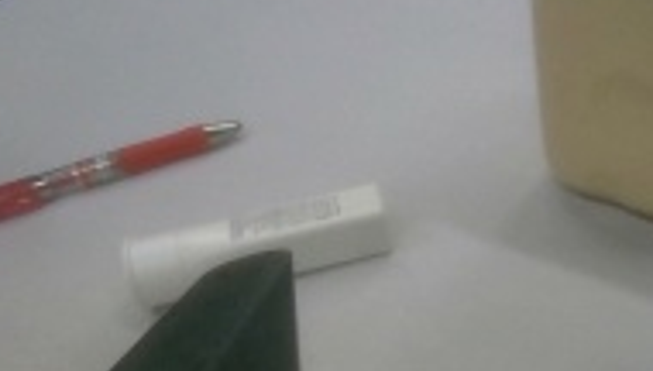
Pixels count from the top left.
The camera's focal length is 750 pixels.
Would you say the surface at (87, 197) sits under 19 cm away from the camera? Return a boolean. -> false
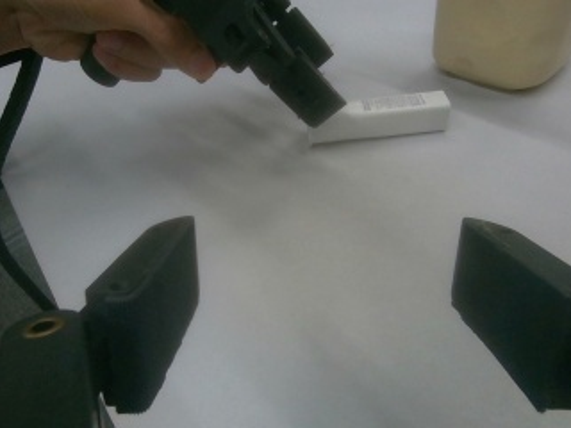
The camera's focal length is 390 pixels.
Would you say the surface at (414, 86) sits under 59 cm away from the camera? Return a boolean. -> true
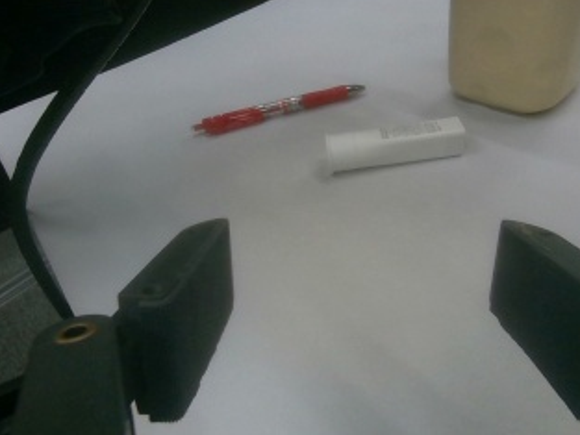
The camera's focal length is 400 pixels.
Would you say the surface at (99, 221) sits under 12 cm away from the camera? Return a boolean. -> false
